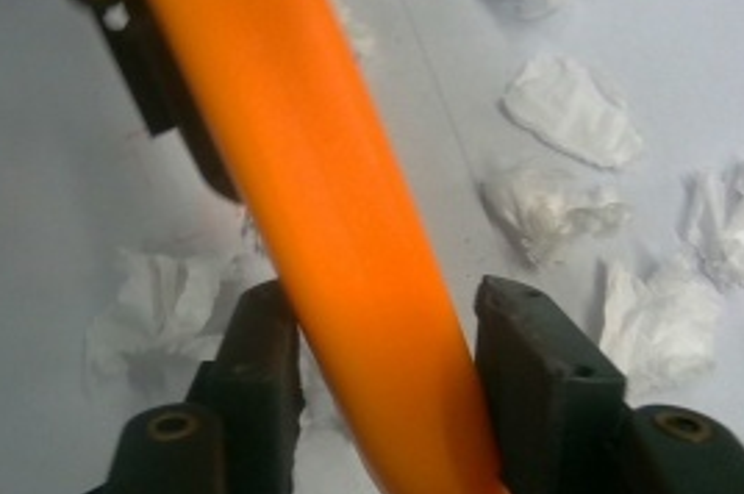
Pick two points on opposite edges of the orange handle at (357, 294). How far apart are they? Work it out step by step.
Physical size ≈ 2.1 cm
Edge pixels: (301, 321), (434, 258)
Apparent size = √((434 - 301)² + (321 - 258)²) = 147 px
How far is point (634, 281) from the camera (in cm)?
21.4
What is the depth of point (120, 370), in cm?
18.3
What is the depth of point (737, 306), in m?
0.221
